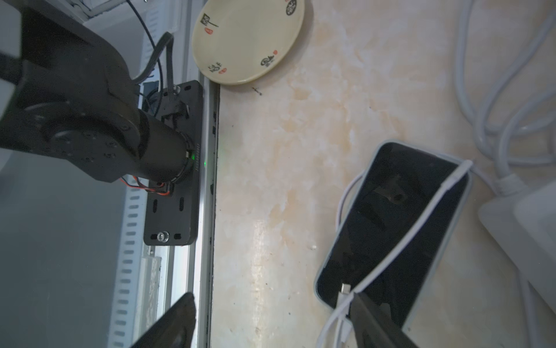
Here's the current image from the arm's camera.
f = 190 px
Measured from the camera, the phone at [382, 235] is 17 centimetres away.
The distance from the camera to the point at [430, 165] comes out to 17 centimetres.
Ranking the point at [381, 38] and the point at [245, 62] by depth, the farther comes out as the point at [245, 62].
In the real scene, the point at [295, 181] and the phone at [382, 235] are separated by 9 centimetres, point to point.
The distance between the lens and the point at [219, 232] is 23 centimetres.
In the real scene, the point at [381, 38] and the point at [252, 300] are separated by 29 centimetres, point to point.
